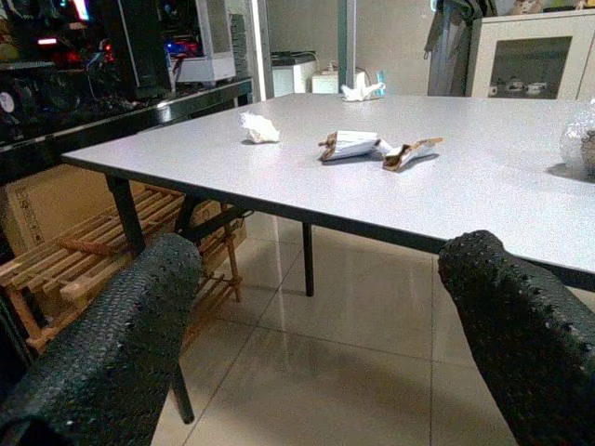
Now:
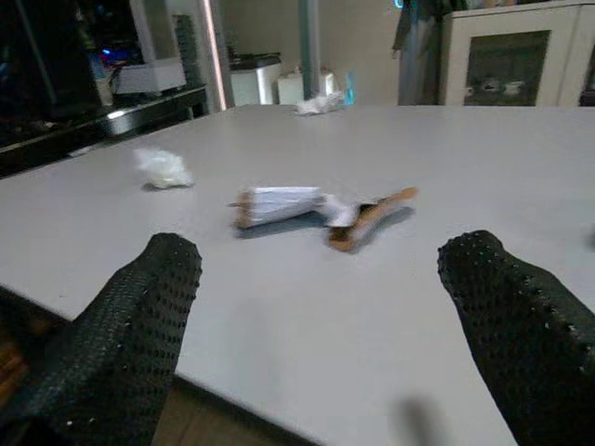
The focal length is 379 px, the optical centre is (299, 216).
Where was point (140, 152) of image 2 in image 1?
[244, 115]
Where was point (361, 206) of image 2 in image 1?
[404, 146]
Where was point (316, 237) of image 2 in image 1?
[374, 165]
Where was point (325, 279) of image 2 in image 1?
[383, 182]
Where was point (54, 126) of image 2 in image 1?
[137, 105]
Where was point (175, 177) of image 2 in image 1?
[267, 135]
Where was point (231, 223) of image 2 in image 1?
[316, 158]
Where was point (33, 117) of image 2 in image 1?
[120, 97]
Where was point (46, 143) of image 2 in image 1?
[133, 118]
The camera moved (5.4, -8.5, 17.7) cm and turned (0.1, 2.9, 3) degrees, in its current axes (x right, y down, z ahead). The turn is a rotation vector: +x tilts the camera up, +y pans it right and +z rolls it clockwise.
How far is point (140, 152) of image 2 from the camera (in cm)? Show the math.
Same point in image 1: (244, 115)
Lens distortion: small
Without the rotation = (244, 115) rotated by (-0.1, -2.9, -3) degrees = (219, 118)
Shift in x = 219 − 140 = 79 px
Pixels from centre = 219 − 299 = -80 px
Depth = (focal length × move right − pixels from centre × move ahead) ÷ shift = (379 × 5.4 − (-80) × 17.7) ÷ 79 = (2046.6 − (-1416)) ÷ 79 = 3462.6 ÷ 79 = 43.8 cm
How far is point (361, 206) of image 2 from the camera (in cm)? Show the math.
Same point in image 1: (404, 146)
Lens distortion: small
Without the rotation = (404, 146) rotated by (-0.1, -2.9, -3) degrees = (380, 143)
Shift in y = 143 − 206 = -63 px
Pixels from centre = 143 − 216 = -73 px
Depth = (focal length × move down − pixels from centre × move ahead) ÷ shift = (379 × (-8.5) − (-73) × 17.7) ÷ (-63) = (-3221.5 − (-1292.1)) ÷ (-63) = -1929.4 ÷ (-63) = 30.6 cm
